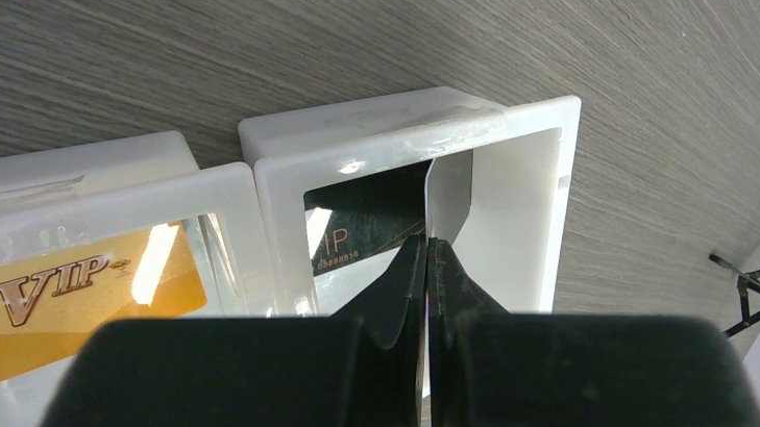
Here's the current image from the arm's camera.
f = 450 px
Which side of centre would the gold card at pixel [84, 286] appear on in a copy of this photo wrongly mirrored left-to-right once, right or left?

Right.

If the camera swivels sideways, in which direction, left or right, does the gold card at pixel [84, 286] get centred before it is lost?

Left.

